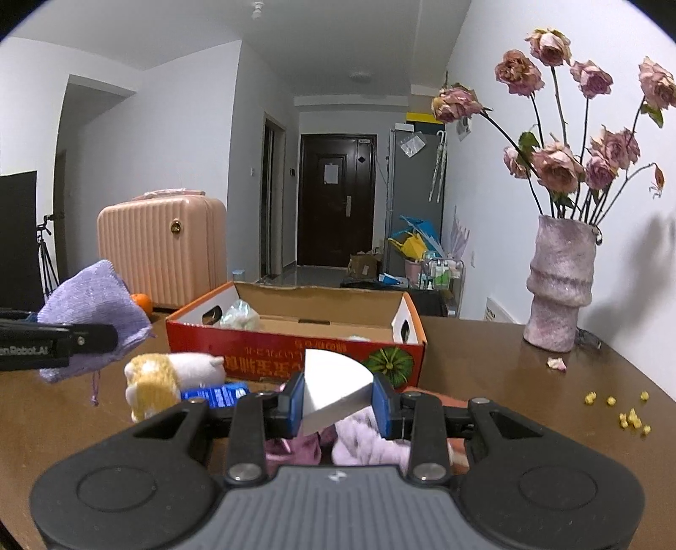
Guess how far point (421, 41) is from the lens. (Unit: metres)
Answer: Around 2.008 m.
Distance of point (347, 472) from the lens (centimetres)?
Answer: Looks like 5.6 cm.
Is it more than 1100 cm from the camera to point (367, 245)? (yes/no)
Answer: No
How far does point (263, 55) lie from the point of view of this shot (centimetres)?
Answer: Estimated at 257.9 cm.
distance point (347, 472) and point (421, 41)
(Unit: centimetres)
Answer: Close to 318.1 cm.
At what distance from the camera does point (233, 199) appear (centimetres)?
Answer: Close to 279.8 cm.
